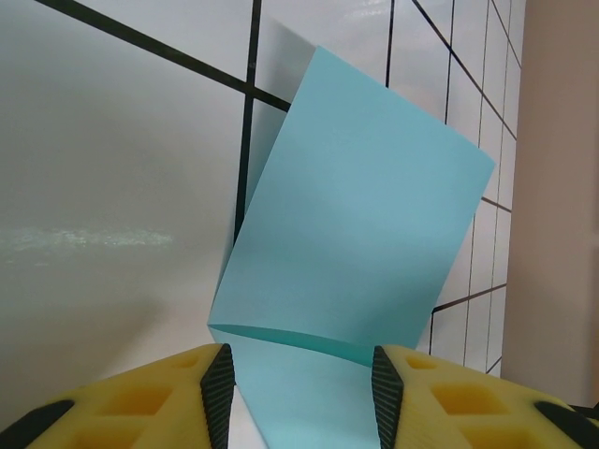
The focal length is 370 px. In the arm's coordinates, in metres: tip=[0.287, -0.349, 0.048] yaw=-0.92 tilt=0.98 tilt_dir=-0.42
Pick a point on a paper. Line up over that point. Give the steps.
Paper: pixel (371, 187)
Where the gripper would land: (205, 330)
Error right in the image: about 0.058 m
Error up in the image: about 0.046 m
Image right, in the arm's axes = (cos(yaw), sin(yaw)) = (cos(-0.92), sin(-0.92)) = (0.606, -0.796)
Image up, in the arm's axes = (-sin(yaw), cos(yaw)) = (0.796, 0.606)
Move = error right * image right + error up * image up = 0.058 * (0.606, -0.796) + 0.046 * (0.796, 0.606) = (0.072, -0.018) m
Goal = tip + move = (0.287, -0.349) + (0.072, -0.018) = (0.359, -0.367) m
Length of the move = sqrt(0.072^2 + (-0.018)^2) = 0.074 m
Lined up already (within 0.02 m)? 0.074 >= 0.02, so no
